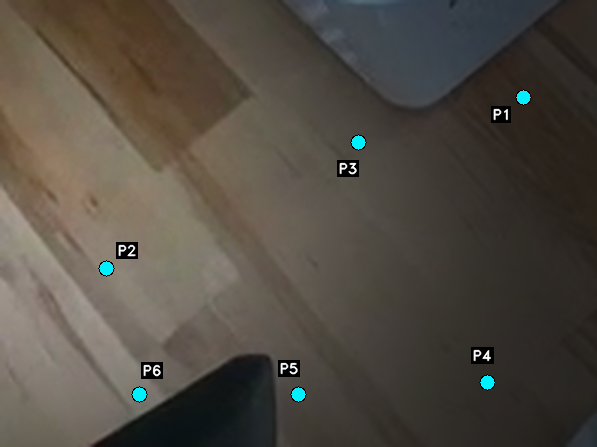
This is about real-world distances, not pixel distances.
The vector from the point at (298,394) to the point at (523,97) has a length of 4.9 in.
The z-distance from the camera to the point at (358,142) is 13.2 in.
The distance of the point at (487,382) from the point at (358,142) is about 3.7 in.
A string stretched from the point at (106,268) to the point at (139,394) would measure 1.8 in.
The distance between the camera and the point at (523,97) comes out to 12.8 in.
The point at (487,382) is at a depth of 11.7 in.
